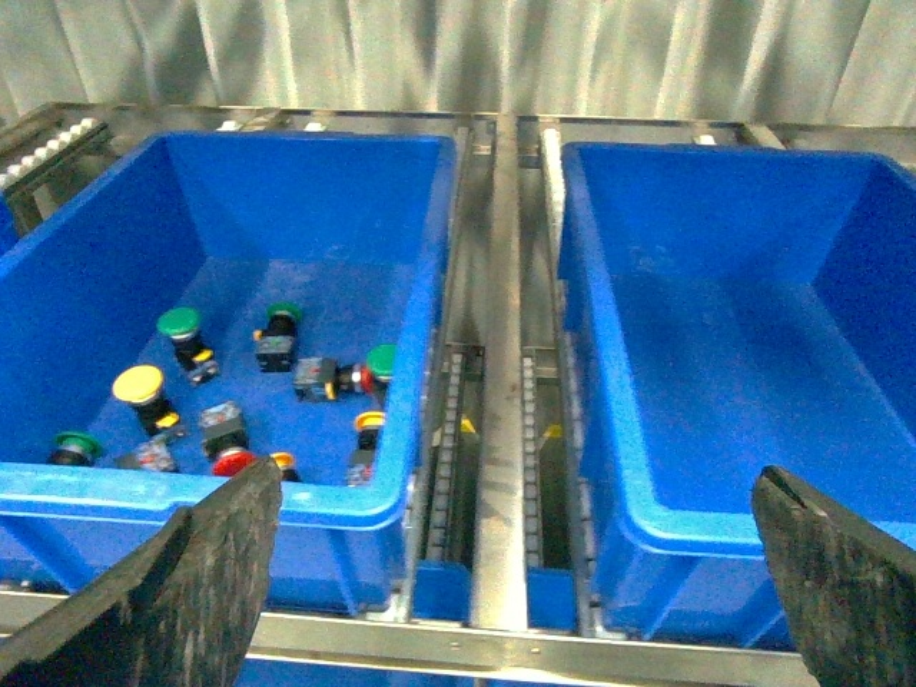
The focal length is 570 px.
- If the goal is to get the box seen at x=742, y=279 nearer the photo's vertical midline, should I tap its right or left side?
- Right.
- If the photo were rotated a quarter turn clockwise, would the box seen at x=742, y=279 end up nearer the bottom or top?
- Bottom.
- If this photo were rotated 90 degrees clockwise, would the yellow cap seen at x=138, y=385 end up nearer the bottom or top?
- Top.
